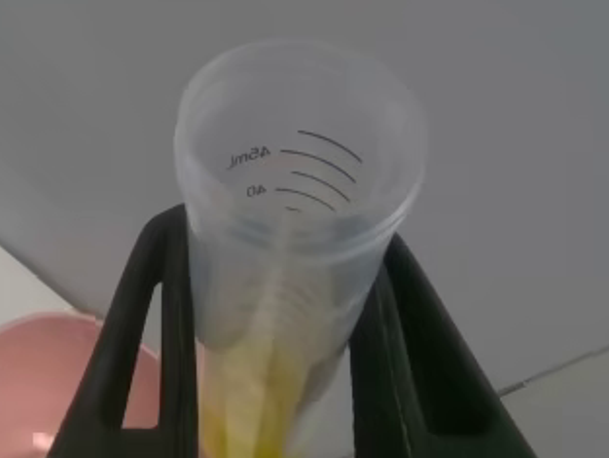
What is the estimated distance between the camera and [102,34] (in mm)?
305

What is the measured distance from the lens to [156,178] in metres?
0.347

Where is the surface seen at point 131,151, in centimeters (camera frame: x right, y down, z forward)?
(-9.5, -4.3, 33.9)

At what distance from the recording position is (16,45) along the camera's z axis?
0.312 m

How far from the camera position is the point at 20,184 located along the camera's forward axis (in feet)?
1.172

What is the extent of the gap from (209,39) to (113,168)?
93mm

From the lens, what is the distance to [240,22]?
29.8 centimetres

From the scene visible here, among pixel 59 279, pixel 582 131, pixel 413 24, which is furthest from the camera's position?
pixel 59 279

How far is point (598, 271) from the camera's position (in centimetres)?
35.5

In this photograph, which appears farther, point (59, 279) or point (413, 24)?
point (59, 279)

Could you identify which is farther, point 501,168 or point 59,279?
point 59,279

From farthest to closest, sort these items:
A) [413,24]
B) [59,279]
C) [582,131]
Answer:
[59,279] → [582,131] → [413,24]

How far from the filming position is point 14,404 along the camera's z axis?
0.301 metres

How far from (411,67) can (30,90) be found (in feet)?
0.641

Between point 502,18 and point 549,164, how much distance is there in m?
0.076

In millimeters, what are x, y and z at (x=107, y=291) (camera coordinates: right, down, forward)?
(-128, 40, 396)

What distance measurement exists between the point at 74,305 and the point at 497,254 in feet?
0.861

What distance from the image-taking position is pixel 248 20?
0.297 m

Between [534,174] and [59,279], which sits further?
[59,279]

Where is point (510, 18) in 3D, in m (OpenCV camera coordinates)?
(0.087, -0.090, 0.289)

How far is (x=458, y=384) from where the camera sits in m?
0.087

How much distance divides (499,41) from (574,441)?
0.270m

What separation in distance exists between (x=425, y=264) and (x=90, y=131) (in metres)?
0.198
